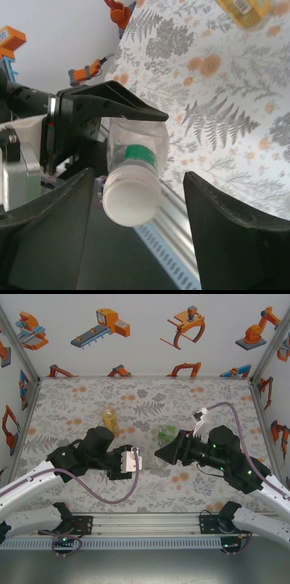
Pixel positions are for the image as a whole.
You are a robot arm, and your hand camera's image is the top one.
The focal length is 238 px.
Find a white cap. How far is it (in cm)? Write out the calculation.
Location: (130, 198)
Edge pixels: (131, 164), (131, 226)
Span in the image = 226 - 164 = 62 px
Physical span ≈ 4.3 cm
Distance = focal length * physical span / span in the image = 238 * 4.3 / 62 = 16.5 cm
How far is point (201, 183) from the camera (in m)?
0.117
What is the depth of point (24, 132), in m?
0.190
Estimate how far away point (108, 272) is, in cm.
58.1
